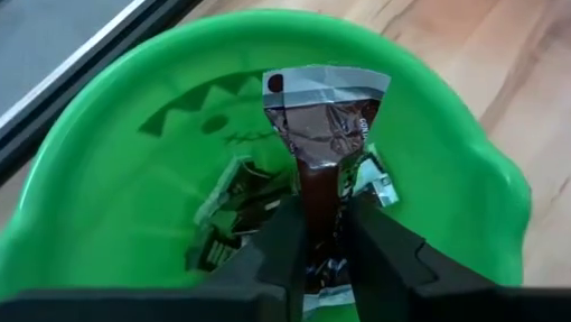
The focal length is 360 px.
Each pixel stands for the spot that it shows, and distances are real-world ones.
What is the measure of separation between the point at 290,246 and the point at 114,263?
0.116 m

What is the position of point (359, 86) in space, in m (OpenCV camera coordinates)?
(0.019, -0.019, 0.090)

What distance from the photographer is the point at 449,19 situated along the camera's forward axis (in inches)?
11.36

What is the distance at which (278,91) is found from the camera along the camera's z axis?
9.2 cm

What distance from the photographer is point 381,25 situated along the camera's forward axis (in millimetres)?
287

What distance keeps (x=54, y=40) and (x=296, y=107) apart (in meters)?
1.430

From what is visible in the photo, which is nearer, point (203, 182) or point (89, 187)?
point (89, 187)

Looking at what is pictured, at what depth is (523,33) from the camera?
28.7 cm

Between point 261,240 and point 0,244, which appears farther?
point 0,244

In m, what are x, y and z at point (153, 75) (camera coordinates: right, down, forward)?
(-0.051, -0.033, 0.141)

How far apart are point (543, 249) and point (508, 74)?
133mm

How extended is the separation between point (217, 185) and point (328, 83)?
0.161m

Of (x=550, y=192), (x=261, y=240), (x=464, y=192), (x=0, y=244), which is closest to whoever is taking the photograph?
(x=261, y=240)

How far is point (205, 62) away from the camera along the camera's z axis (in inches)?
5.83

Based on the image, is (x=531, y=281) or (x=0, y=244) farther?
(x=531, y=281)

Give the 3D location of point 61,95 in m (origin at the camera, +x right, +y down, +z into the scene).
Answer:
(-0.160, -0.046, 0.258)

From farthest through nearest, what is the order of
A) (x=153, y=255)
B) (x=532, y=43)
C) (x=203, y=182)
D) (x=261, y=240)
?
(x=532, y=43) > (x=203, y=182) > (x=153, y=255) > (x=261, y=240)

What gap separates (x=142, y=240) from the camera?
0.184 meters

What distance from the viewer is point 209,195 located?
237mm

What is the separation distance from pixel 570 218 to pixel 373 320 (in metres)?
0.254

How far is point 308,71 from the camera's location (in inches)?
3.58

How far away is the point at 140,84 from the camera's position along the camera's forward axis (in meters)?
0.140

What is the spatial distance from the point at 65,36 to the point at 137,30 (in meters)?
1.192
